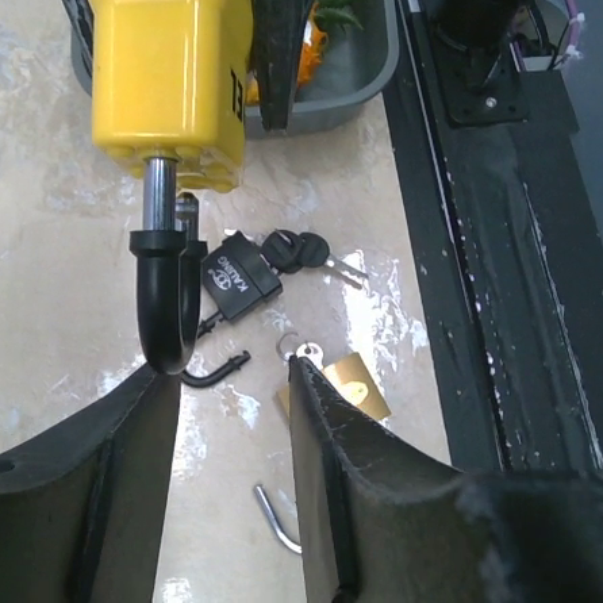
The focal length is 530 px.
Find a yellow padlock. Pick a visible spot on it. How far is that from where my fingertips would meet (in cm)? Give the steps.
Where the fingertips would meet: at (233, 370), depth: about 14.8 cm
Yellow padlock: at (175, 22), depth: about 9.0 cm
Ahead = object depth - fingertip depth = 9.0 - 14.8 = -5.8 cm
Right of the fingertips: about -0.7 cm
Down from the fingertips: about -6.9 cm
Distance = sqrt(ahead^2 + right^2 + down^2) = sqrt((-5.8)^2 + (-0.7)^2 + (-6.9)^2) = 9.0 cm
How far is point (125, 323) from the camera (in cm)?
39.8
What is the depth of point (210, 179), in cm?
11.3
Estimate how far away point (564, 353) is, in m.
0.392
